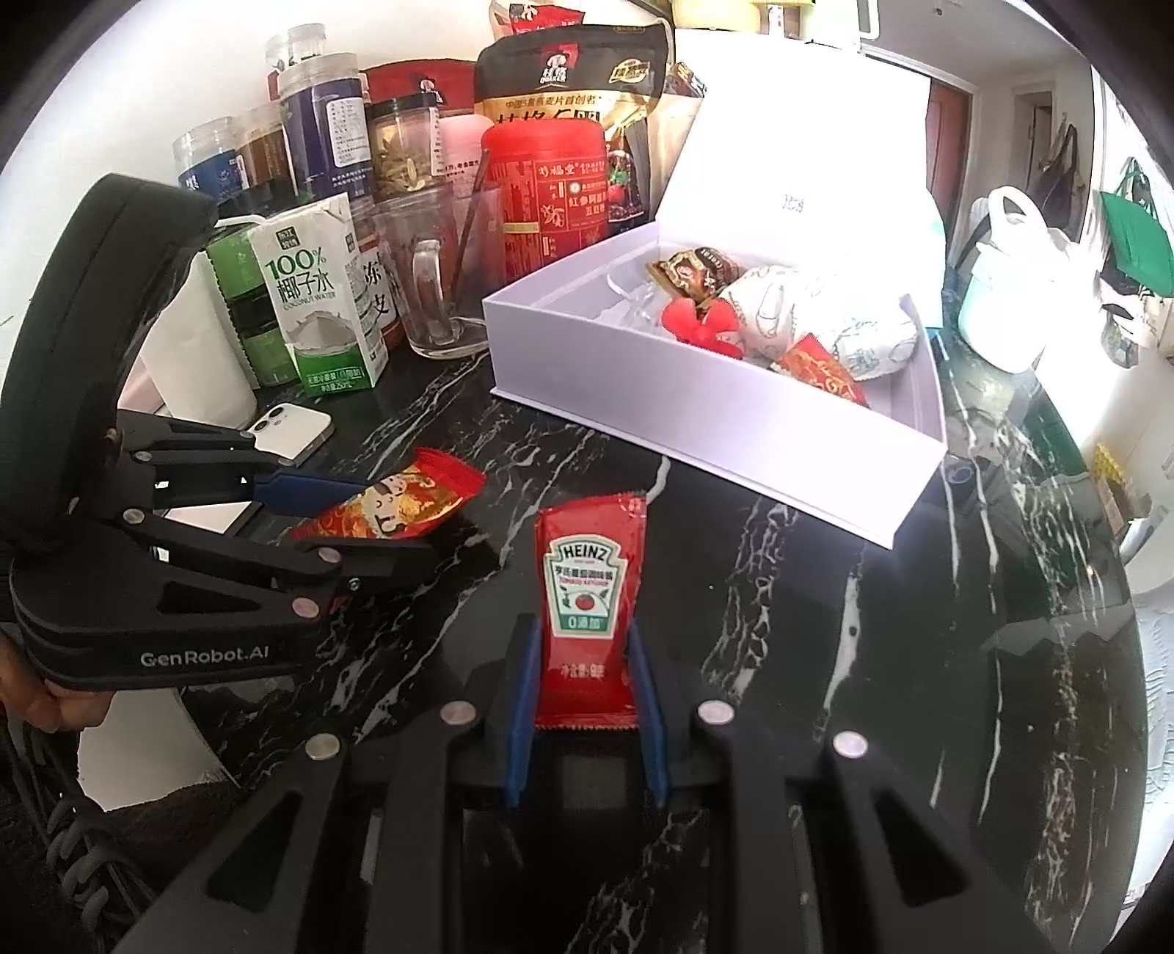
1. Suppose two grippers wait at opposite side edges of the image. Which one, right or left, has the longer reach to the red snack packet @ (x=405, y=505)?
right
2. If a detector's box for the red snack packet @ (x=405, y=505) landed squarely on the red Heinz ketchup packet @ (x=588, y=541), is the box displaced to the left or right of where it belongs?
right
